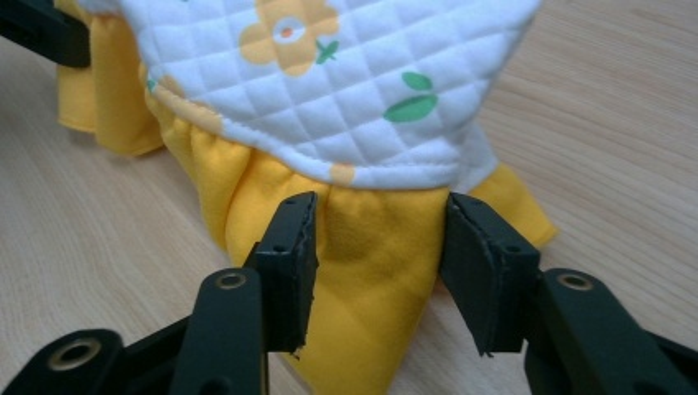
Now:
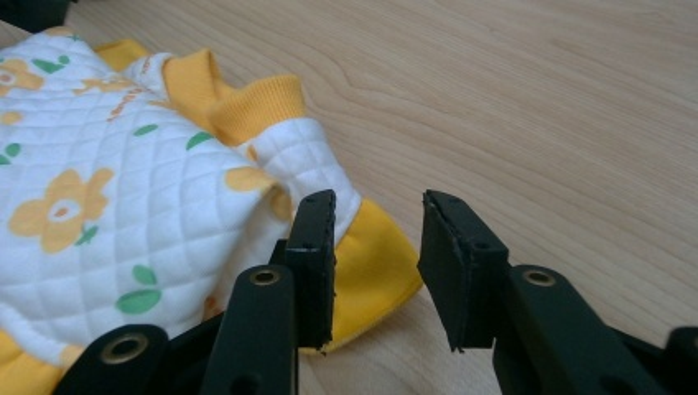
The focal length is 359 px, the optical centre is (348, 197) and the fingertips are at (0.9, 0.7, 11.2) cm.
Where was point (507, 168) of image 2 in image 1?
[606, 134]
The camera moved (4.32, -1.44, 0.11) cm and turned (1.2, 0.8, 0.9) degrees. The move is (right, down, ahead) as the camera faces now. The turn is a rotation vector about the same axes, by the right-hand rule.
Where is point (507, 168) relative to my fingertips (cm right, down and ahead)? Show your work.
In image 1: (606, 134)
Lens distortion: small
Without the rotation = (606, 134) rotated by (-1.2, -0.8, -0.9) degrees = (597, 138)
Shift in x = 597 - 507 = 90 px
Pixels from centre = 597 - 348 = 249 px
Depth = (focal length * move right - pixels from centre * move ahead) / shift = (359 * 4.32 - 249 * 0.11) / 90 = (1550.88 - 27.39) / 90 = 1523.49 / 90 = 16.9 cm
Right of the camera = (x - centre x) * depth / focal length = (507 - 348) * 16.9 / 359 = 7.5 cm
Down from the camera = (y - centre y) * depth / focal length = (168 - 197) * 16.9 / 359 = -1.4 cm
Offset = (right, down, depth) - fingertips = (7.5, -1.4, 16.9) - (0.9, 0.7, 11.2) = (6.6, -2.1, 5.7) cm
If I closed now, would that point be between the fingertips? no
